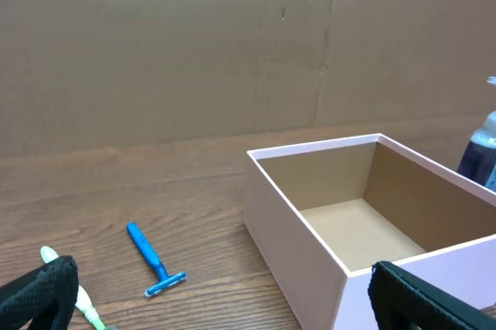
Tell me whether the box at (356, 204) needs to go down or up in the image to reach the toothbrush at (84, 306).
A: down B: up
A
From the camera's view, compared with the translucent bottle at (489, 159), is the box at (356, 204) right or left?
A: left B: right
A
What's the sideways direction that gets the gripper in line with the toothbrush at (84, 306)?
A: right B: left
B
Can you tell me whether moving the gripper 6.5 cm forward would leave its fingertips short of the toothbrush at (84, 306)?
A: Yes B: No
A
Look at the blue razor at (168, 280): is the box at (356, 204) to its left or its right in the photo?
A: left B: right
B
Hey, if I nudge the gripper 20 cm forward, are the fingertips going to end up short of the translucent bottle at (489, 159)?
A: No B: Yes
B
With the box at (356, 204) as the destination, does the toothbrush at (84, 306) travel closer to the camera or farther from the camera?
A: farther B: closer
A
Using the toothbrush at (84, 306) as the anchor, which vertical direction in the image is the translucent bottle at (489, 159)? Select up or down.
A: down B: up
B
